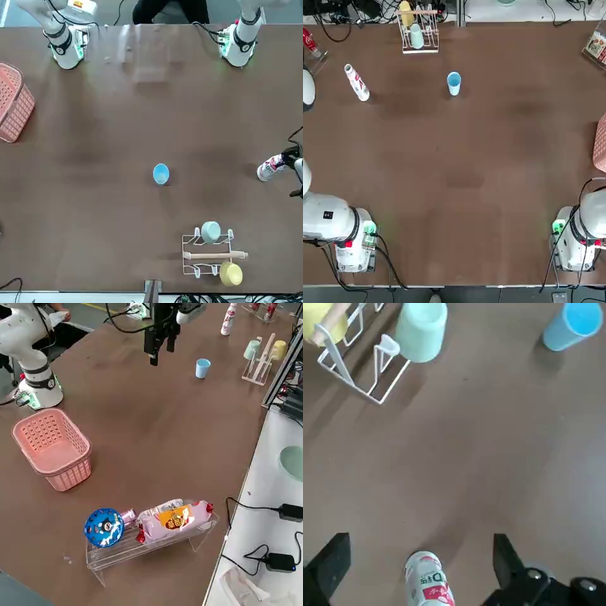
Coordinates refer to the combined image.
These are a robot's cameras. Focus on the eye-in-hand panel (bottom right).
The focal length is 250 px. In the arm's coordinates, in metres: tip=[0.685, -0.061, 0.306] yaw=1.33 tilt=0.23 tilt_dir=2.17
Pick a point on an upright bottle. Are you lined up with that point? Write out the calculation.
Upright bottle: pixel (428, 586)
Spot straight below the gripper: (409, 492)
Error right in the picture: about 0.023 m
Error up in the picture: about -0.116 m
Picture right, in the arm's axes = (cos(yaw), sin(yaw)) = (cos(1.33), sin(1.33)) = (0.238, 0.971)
Picture up, in the arm's axes = (-sin(yaw), cos(yaw)) = (-0.971, 0.238)
Move = error right * picture right + error up * picture up = 0.023 * (0.238, 0.971) + (-0.116) * (-0.971, 0.238) = (0.118, -0.005) m
Goal = tip + move = (0.685, -0.061) + (0.118, -0.005) = (0.803, -0.066) m
Length of the move = sqrt(0.118^2 + (-0.005)^2) = 0.118 m
Lined up (within 0.02 m)? 0.118 >= 0.02, so no
